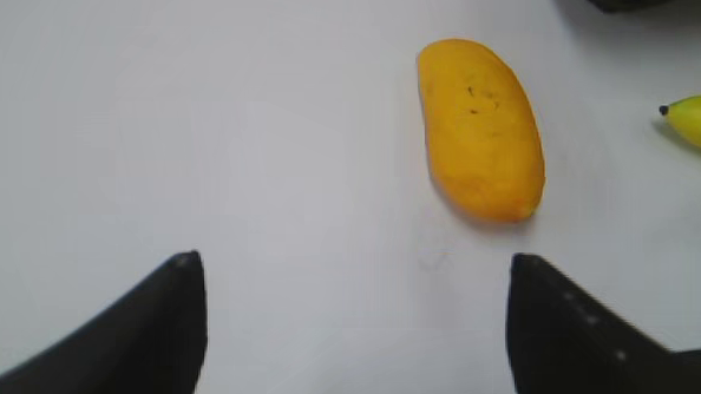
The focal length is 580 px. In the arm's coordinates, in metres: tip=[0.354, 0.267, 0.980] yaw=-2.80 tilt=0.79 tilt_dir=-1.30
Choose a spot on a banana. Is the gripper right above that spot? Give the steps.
Banana: pixel (694, 116)
Where the gripper would land: (318, 367)
Offset right in the picture ≈ 0.233 m
Offset up in the picture ≈ 0.152 m
Picture right, in the arm's axes = (cos(yaw), sin(yaw)) = (cos(-2.80), sin(-2.80)) = (-0.942, -0.335)
Picture up, in the arm's axes = (-sin(yaw), cos(yaw)) = (0.335, -0.942)
Move = offset right × picture right + offset up × picture up = 0.233 × (-0.942, -0.335) + 0.152 × (0.335, -0.942) = (-0.169, -0.221) m
New position = tip + move = (0.354, 0.267) + (-0.169, -0.221) = (0.185, 0.046) m
Length of the move = √((-0.169)² + (-0.221)²) = 0.278 m
Lined up (within 0.02 m)? 0.278 ≥ 0.02, so no
